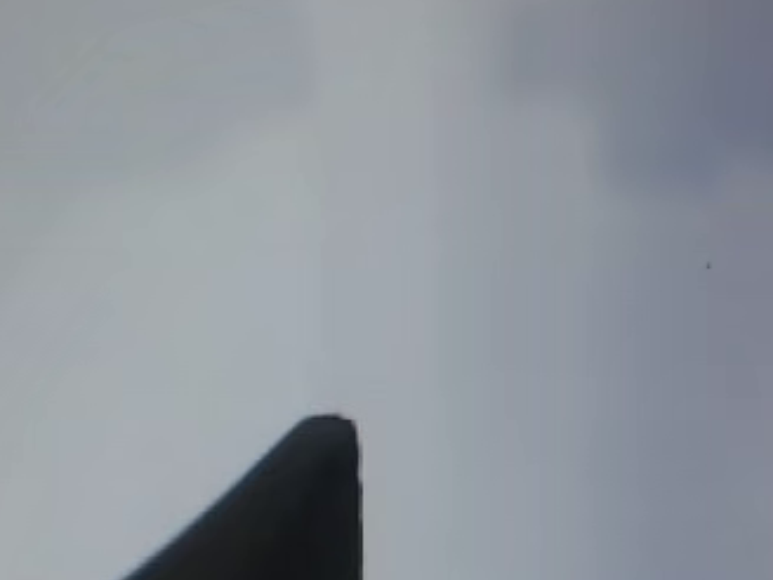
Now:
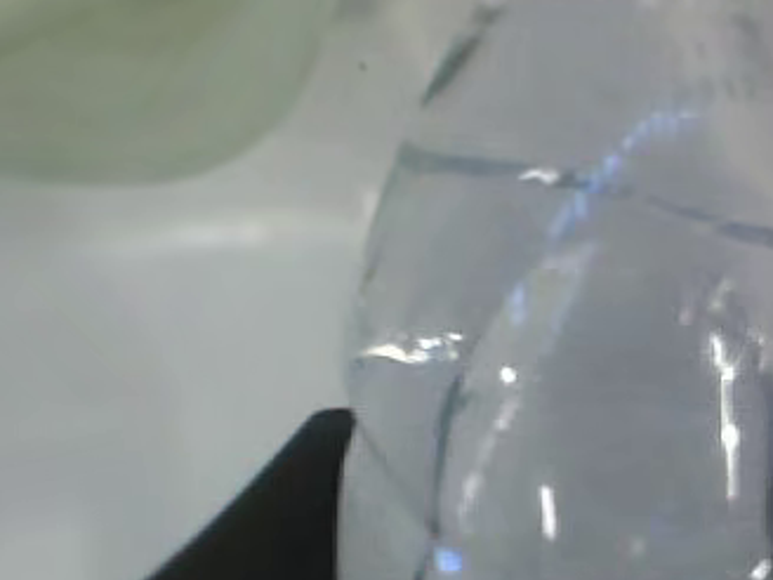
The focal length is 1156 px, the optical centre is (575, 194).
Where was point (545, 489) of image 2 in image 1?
out of view
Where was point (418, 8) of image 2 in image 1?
out of view
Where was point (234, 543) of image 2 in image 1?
on the gripper
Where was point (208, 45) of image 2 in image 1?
out of view
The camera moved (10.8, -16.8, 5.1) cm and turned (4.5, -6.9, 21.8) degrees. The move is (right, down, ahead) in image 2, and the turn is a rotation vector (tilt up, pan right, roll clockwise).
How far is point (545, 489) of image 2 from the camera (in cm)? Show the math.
Same point in image 1: out of view, so can't triangulate
Estimated depth: about 9.2 cm
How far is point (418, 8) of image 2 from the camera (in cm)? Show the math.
Same point in image 1: out of view, so can't triangulate
Estimated depth: about 22.1 cm
